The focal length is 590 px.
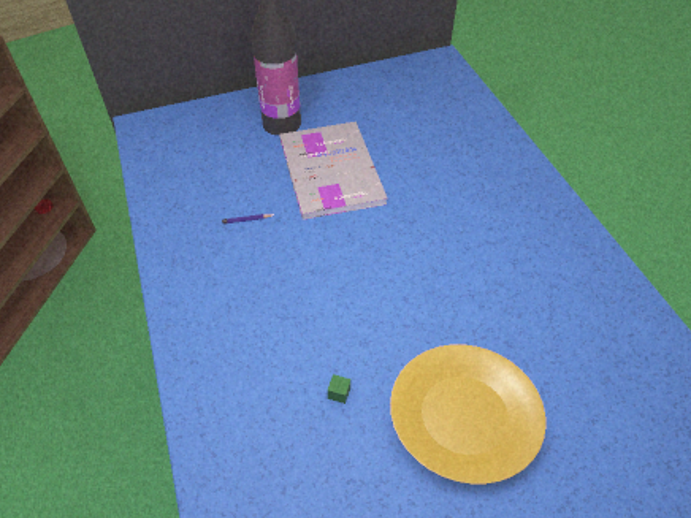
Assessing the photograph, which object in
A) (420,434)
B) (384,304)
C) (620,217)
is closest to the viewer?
(420,434)

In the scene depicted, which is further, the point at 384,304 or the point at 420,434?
the point at 384,304

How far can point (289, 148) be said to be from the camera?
1112 millimetres

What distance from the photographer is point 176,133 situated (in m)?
1.164

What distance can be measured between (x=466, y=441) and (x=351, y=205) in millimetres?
442

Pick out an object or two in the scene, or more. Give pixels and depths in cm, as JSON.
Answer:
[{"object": "bottle", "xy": [274, 56], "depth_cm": 103.3}, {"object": "book", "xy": [332, 170], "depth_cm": 107.2}, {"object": "plate", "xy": [468, 414], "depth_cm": 77.5}]

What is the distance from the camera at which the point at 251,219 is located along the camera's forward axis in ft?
3.298

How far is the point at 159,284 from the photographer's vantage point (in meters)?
0.921

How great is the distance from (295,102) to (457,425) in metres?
0.664

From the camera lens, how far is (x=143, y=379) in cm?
163.3

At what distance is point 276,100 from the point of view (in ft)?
3.605

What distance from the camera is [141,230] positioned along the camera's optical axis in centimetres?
99.6

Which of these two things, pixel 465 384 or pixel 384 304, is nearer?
pixel 465 384

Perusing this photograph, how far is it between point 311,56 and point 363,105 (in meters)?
0.179

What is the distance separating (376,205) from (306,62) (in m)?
0.443

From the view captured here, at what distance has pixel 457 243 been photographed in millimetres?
977

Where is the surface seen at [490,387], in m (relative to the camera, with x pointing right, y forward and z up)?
(0.196, 0.802, -0.174)

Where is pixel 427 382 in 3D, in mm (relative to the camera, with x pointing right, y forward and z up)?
(111, 802, -168)
